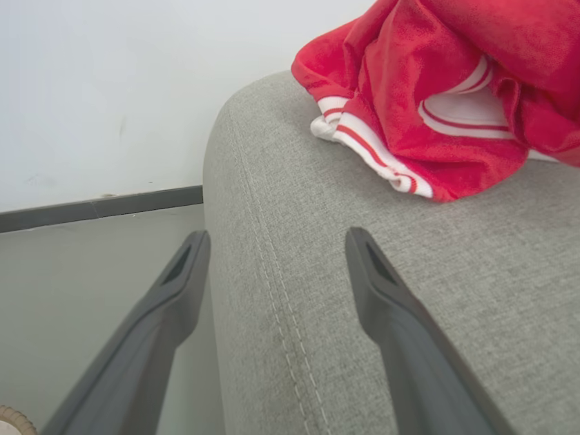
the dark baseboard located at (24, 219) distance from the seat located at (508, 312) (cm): 82.2
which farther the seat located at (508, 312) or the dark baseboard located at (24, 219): dark baseboard
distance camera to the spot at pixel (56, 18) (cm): 48.8
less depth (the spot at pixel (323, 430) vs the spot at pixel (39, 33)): spot at pixel (323, 430)
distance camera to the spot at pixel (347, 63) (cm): 21.6
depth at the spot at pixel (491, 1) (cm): 13.4
